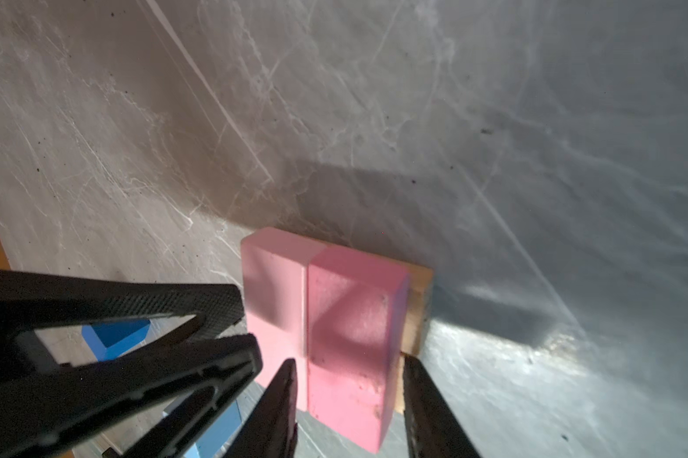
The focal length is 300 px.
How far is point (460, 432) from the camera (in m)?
0.06
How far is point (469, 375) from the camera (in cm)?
10.7
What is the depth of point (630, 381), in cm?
8.3
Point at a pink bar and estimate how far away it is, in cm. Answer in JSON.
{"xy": [356, 283], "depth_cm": 8.5}
